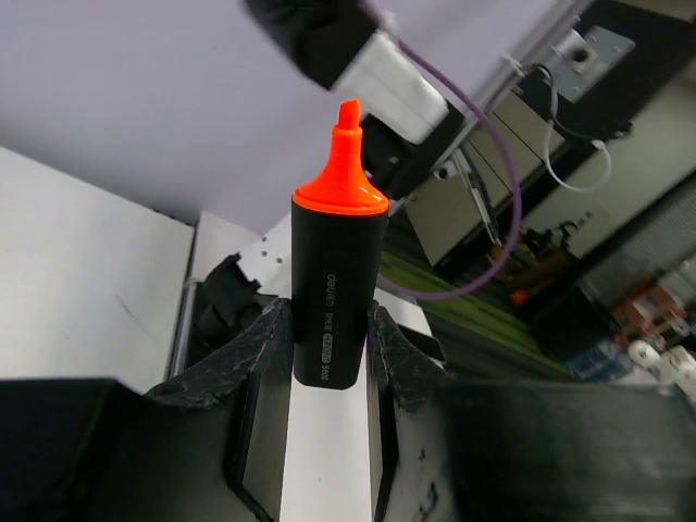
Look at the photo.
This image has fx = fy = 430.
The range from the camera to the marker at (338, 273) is 0.127 meters.
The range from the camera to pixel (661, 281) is 3.600 meters.
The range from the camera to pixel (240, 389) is 0.076 meters.
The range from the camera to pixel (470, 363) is 2.870 meters.
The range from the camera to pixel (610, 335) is 3.672 meters.
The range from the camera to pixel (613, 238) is 3.723 meters.
